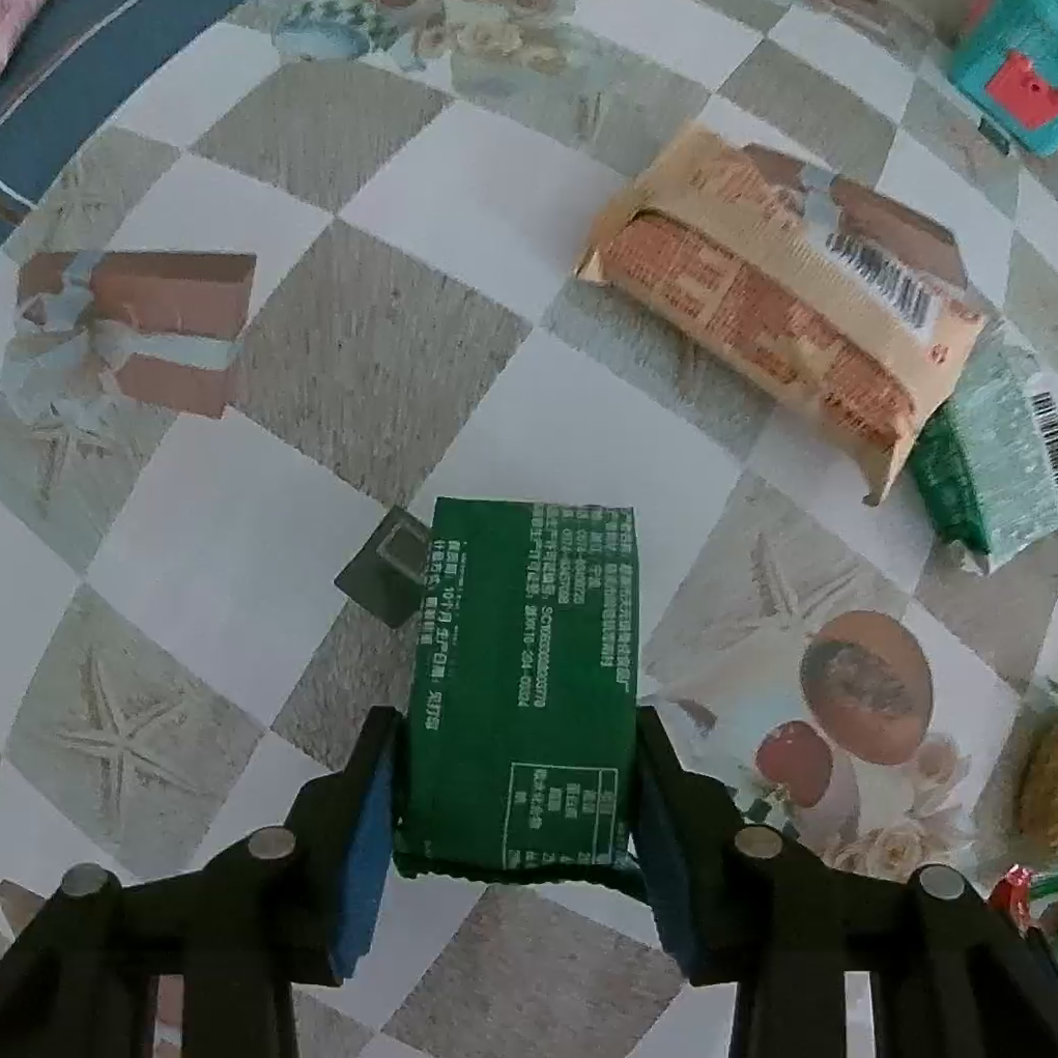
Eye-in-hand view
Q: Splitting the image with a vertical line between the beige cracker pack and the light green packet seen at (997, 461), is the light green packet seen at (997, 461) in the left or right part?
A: right
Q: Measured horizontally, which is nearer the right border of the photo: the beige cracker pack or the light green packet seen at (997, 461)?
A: the light green packet
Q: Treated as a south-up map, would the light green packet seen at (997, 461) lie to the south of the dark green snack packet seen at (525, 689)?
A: yes
